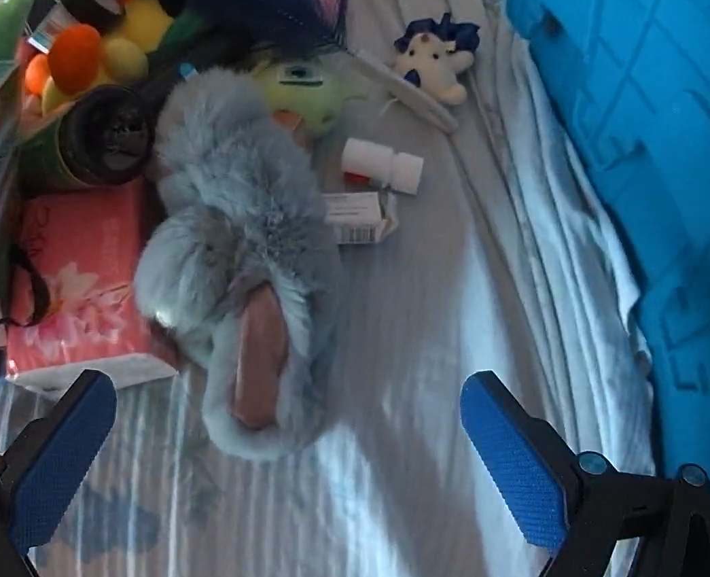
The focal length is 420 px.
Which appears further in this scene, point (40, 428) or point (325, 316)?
point (325, 316)

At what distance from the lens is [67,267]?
17.7 cm

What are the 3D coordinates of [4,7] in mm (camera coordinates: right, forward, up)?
(-161, 111, 132)

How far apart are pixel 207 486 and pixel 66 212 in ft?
0.556

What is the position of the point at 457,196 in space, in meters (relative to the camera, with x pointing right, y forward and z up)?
(0.067, 0.258, 0.057)

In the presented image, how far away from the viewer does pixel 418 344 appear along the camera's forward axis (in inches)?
8.81

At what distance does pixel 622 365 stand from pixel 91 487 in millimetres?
303

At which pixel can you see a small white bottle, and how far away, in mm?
(380, 164), 249 mm

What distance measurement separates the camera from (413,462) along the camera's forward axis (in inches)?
7.76

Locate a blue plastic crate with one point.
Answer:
(691, 58)

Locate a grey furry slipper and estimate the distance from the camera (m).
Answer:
(243, 236), 0.167 m

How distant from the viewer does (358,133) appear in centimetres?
27.8

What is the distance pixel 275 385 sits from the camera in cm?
17.5

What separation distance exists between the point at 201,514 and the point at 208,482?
0.018m

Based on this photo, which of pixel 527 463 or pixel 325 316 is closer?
pixel 527 463

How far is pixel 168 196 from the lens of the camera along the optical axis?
0.561 ft

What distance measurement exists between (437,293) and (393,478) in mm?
103

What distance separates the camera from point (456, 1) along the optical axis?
37.0 centimetres

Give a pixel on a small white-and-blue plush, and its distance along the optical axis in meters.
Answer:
[435,63], 0.269 meters

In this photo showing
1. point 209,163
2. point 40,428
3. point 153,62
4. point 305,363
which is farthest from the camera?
point 153,62

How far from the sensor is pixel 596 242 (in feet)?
0.761
